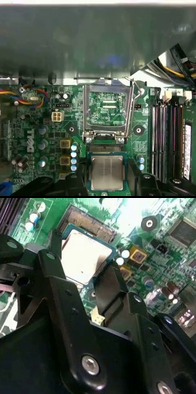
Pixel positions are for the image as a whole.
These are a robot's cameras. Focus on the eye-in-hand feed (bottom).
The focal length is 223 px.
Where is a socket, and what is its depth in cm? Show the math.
Position in the image: (89, 224)
Edges: (62, 216), (109, 242)
Apparent size = sqrt((109 - 62)**2 + (242 - 216)**2) = 54 px
True size ~ 4.1 cm
Distance = focal length * true size / apparent size = 223 * 4.1 / 54 = 16.9 cm
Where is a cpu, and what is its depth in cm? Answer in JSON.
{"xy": [84, 253], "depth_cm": 14.8}
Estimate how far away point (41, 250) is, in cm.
11.6
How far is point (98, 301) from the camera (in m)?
0.145
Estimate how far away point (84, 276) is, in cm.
15.6
